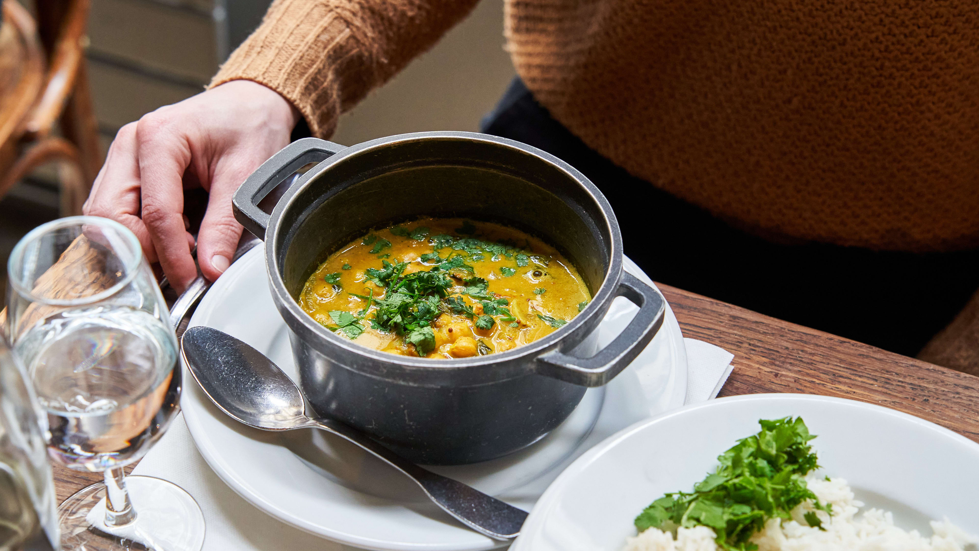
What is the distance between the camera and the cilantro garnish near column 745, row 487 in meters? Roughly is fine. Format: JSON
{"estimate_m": 0.44}
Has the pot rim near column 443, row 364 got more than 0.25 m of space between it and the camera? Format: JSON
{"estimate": true}
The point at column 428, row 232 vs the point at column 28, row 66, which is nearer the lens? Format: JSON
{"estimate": "point at column 28, row 66"}
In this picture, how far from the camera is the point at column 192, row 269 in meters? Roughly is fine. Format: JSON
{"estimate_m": 0.57}
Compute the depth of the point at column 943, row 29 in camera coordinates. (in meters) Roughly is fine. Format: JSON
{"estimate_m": 0.63}
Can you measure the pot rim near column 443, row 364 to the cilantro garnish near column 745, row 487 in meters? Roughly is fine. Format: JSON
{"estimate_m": 0.13}
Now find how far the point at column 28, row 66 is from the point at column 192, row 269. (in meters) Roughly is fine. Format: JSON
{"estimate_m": 0.32}
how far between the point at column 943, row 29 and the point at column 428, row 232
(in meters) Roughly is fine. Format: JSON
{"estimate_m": 0.33}
